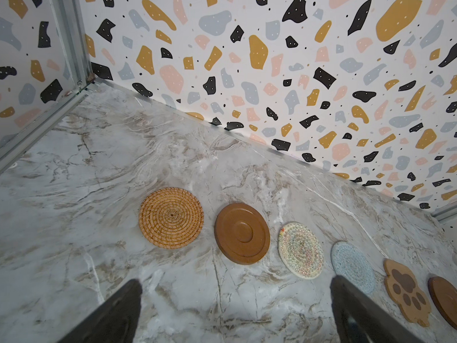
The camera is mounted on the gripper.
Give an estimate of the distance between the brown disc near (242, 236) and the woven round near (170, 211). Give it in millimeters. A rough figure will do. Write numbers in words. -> one hundred thirty-seven millimetres
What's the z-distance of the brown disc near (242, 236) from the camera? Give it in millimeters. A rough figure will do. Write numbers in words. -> three hundred fifty-seven millimetres
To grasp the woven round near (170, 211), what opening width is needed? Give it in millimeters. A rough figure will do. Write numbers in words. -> one hundred five millimetres
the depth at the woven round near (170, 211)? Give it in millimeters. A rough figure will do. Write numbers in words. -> three hundred thirty-five millimetres
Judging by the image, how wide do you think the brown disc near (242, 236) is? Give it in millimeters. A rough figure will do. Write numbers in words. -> one hundred nine millimetres
